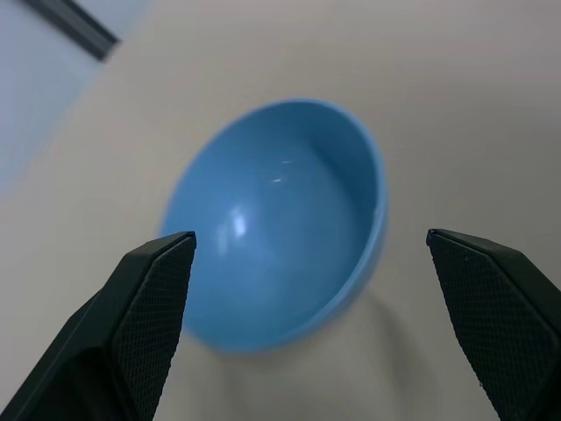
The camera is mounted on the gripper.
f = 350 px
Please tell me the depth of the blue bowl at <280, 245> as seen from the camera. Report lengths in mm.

210 millimeters

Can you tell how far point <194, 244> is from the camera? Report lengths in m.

0.104 meters

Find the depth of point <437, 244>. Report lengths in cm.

9.8 centimeters

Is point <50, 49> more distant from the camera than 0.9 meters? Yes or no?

No

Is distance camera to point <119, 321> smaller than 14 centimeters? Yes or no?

Yes

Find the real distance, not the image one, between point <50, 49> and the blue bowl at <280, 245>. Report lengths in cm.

68.6 centimeters

